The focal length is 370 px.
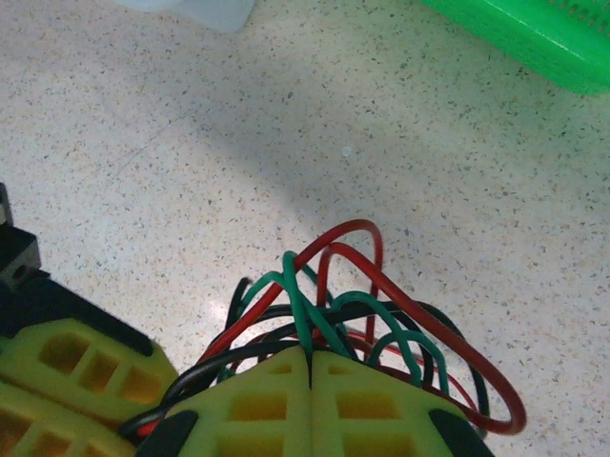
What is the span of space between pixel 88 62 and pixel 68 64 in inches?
0.96

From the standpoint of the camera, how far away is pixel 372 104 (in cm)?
26.8

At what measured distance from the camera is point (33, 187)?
0.36 metres

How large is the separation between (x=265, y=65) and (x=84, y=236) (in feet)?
0.73

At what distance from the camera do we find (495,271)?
0.24 m

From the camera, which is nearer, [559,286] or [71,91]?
[559,286]

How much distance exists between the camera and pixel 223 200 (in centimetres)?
29.8

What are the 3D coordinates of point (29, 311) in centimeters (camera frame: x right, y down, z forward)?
(-7.3, 2.1, 9.7)

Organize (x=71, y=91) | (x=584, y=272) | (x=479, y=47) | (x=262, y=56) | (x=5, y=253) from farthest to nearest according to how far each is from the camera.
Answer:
(x=71, y=91)
(x=262, y=56)
(x=479, y=47)
(x=584, y=272)
(x=5, y=253)

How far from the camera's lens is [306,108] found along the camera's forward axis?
0.924 ft

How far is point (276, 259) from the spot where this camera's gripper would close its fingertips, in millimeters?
193

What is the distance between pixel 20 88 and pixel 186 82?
0.19 metres

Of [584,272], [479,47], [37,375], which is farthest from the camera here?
[479,47]

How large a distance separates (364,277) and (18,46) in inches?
16.06

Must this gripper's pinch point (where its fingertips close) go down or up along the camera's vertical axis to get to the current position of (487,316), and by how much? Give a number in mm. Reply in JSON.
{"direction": "down", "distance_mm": 20}

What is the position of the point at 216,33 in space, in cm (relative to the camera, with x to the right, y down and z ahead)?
(-7.4, -16.4, 30.6)

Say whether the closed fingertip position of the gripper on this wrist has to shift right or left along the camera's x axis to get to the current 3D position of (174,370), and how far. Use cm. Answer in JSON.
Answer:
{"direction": "left", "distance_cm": 4.3}

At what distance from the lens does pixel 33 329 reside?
0.10m

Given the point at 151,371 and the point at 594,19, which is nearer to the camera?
the point at 151,371

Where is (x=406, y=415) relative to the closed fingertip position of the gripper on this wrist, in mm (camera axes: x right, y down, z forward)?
(15, -4, -31)

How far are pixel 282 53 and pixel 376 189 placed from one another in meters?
0.13

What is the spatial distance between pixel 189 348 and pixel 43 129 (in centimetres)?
25.6

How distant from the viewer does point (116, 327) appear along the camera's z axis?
0.11 meters

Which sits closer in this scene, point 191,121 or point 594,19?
point 594,19

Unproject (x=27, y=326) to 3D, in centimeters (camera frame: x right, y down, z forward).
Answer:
(-7.2, 2.4, 9.6)

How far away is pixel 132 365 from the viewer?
4.27 inches

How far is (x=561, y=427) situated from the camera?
0.23 meters
